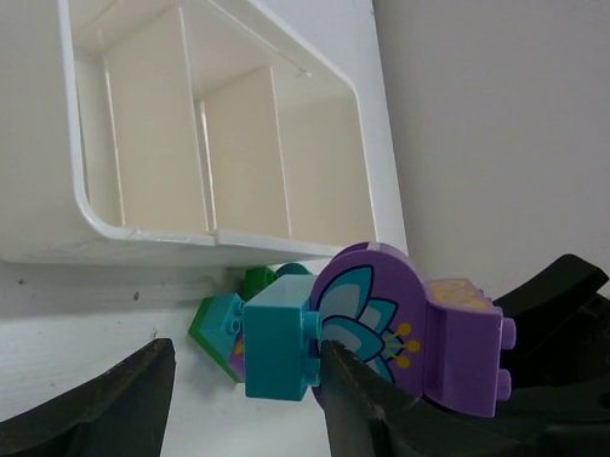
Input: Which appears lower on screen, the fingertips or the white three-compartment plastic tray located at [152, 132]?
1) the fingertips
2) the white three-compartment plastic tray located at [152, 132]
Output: 1
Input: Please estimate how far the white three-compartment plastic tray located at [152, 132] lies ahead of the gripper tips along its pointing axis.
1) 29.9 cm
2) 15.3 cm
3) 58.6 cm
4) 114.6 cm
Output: 2
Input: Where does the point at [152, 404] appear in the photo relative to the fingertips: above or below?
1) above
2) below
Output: 2
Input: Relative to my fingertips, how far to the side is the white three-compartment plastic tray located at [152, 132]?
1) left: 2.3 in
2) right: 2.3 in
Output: 1
